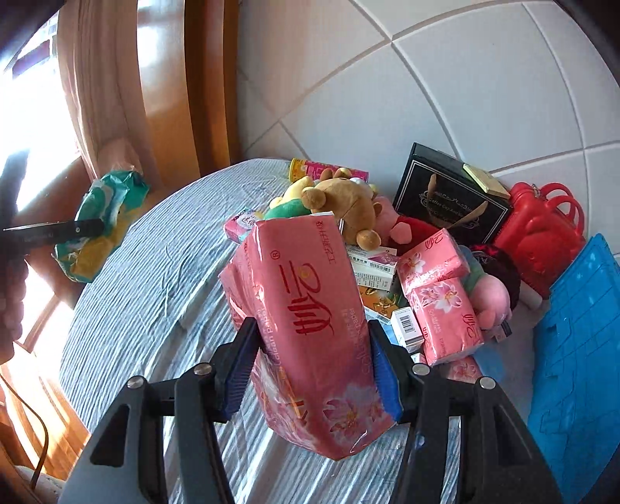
[INFO] the brown teddy bear at (349, 205) / the black gift box at (446, 197) distance: 287 millimetres
[INFO] the large pink tissue pack at (306, 314) / the spot at (117, 305) distance: 474 millimetres
[INFO] the spot at (166, 375) / the spot at (290, 387) distance: 331 millimetres
[INFO] the spot at (486, 248) / the spot at (429, 391) distance: 583 millimetres
[INFO] the spot at (203, 392) / the spot at (183, 104) distance: 832 millimetres
[INFO] viewer distance to the large pink tissue pack at (306, 314): 100 millimetres
[INFO] depth to the spot at (429, 391): 62 millimetres
[INFO] farther from viewpoint the spot at (183, 104) vs the brown teddy bear at (349, 205): The spot at (183, 104)
